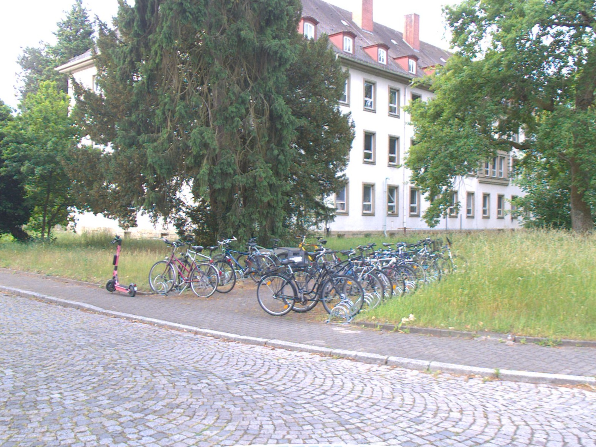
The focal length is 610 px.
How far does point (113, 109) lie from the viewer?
1953 centimetres

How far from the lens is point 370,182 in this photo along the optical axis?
4311 cm

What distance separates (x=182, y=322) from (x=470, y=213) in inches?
1868

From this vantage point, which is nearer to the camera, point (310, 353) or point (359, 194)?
point (310, 353)

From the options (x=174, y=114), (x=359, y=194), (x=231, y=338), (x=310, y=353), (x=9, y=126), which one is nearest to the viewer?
(x=310, y=353)

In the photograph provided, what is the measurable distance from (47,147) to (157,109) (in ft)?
27.9

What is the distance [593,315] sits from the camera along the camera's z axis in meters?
8.80

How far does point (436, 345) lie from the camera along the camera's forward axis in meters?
8.04

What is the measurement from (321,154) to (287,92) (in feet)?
8.99

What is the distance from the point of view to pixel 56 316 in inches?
412

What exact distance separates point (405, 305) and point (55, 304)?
7.15 metres

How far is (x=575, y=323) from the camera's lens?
28.2 feet

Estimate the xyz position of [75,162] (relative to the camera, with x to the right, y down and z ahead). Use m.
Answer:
(-7.55, -1.98, 20.44)

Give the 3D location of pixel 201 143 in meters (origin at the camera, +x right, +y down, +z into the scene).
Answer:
(-2.89, -2.28, 18.06)

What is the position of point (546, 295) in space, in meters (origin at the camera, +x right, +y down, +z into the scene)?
(3.79, 1.04, 9.31)

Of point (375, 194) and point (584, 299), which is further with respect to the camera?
point (375, 194)

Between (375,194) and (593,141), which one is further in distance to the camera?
(375,194)

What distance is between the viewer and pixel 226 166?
18.4m

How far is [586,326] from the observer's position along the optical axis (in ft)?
27.9

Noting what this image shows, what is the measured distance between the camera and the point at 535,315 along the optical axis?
895 cm

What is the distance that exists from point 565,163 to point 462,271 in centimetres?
2474

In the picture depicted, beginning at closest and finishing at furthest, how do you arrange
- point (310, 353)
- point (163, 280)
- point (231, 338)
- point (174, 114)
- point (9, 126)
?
point (310, 353) < point (231, 338) < point (163, 280) < point (174, 114) < point (9, 126)

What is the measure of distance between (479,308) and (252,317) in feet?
12.1
